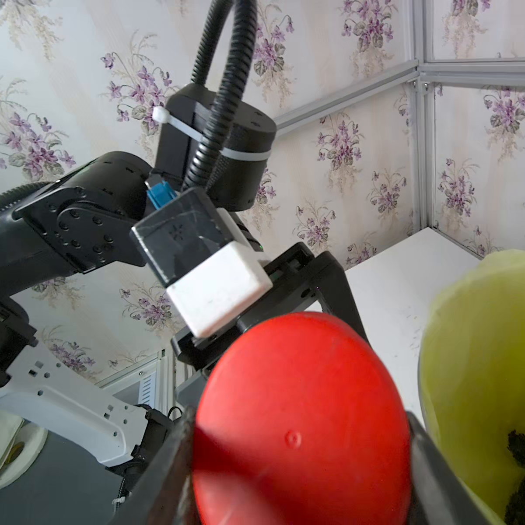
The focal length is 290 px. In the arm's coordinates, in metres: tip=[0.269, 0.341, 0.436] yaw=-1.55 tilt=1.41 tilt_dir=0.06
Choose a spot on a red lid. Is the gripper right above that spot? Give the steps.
Red lid: at (302, 442)
Where the gripper would land: (305, 428)
Gap right in the picture ~ 0.003 m
Gap up in the picture ~ -0.012 m
Picture right, in the arm's axes = (cos(yaw), sin(yaw)) = (cos(-1.55), sin(-1.55)) = (0.021, -1.000)
Picture up, in the arm's axes = (-sin(yaw), cos(yaw)) = (1.000, 0.021)
Move = gap right * picture right + gap up * picture up = 0.003 * (0.021, -1.000) + (-0.012) * (1.000, 0.021) = (-0.012, -0.003) m
Target = tip + move = (0.269, 0.341) + (-0.012, -0.003) = (0.257, 0.338) m
Distance to move = sqrt((-0.012)**2 + (-0.003)**2) = 0.012 m
Lined up (within 0.02 m)? 0.012 < 0.02, so yes
